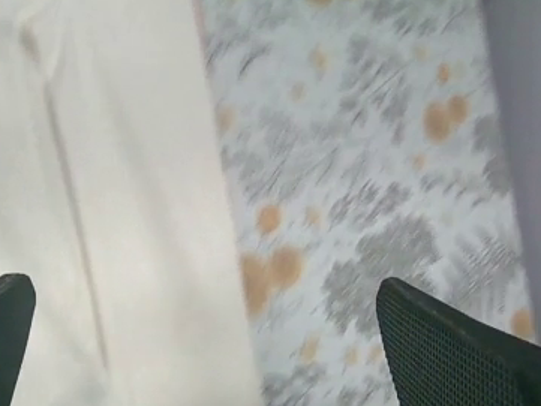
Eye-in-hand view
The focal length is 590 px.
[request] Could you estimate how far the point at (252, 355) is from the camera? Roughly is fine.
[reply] 0.42 m.
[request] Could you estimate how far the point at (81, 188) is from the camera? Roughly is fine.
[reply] 0.35 m.
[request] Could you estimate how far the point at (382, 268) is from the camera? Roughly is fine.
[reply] 0.52 m.
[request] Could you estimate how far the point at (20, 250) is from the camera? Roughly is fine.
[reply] 0.32 m.
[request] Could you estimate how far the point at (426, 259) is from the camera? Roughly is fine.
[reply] 0.55 m.
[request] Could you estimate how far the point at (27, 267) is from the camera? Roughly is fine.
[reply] 0.32 m.
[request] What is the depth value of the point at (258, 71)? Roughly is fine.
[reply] 0.45 m.
